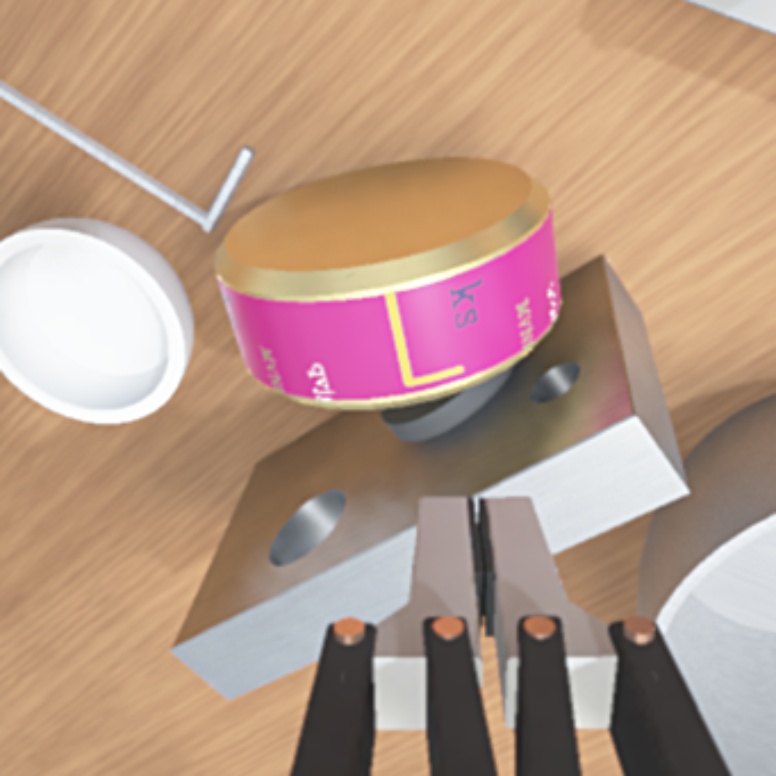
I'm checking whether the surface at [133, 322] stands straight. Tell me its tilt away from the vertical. 90 deg
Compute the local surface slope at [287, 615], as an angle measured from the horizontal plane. 0 deg
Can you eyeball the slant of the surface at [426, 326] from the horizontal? 21 deg
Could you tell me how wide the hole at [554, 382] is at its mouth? 0.015 meters
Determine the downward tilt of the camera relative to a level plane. 58 deg
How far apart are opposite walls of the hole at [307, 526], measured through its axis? 0.029 meters
